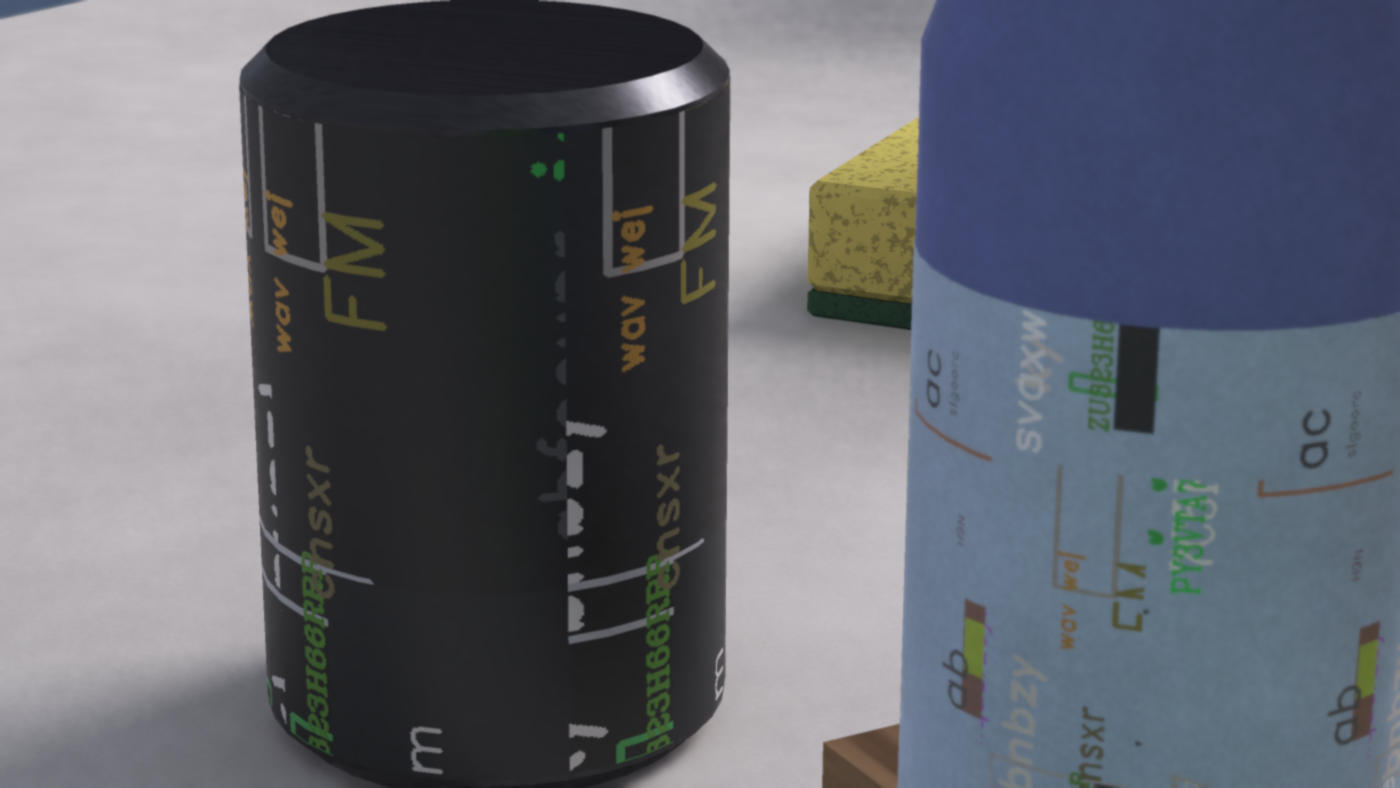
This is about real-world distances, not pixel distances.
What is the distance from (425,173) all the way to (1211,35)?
0.498 ft

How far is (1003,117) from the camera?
30.6 centimetres

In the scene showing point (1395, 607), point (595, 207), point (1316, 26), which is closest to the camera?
point (1316, 26)

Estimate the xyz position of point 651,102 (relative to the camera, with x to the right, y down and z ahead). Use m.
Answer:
(-0.007, -0.042, 0.426)

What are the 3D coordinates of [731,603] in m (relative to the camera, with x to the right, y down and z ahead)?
(0.006, 0.037, 0.525)

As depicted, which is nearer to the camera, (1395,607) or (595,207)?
(1395,607)

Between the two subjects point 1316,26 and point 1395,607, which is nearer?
point 1316,26

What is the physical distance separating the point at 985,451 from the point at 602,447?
0.13 m

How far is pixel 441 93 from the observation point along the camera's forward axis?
41.8 centimetres

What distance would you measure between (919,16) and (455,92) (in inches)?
23.22

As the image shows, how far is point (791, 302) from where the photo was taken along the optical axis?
69.2 cm

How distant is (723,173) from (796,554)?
119 mm

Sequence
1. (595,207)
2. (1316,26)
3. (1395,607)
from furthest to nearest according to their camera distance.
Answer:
(595,207) > (1395,607) > (1316,26)

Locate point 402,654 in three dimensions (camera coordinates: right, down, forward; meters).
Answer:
(-0.044, 0.039, 0.443)

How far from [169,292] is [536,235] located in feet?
0.96

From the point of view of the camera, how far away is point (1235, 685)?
31.5 cm

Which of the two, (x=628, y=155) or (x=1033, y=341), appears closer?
(x=1033, y=341)

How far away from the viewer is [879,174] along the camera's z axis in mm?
678

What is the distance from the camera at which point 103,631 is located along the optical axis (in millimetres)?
512

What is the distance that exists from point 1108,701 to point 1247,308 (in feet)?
0.15

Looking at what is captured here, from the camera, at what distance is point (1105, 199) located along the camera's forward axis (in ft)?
0.99

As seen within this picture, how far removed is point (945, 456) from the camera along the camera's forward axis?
1.064 feet

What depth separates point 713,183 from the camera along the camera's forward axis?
0.44 metres
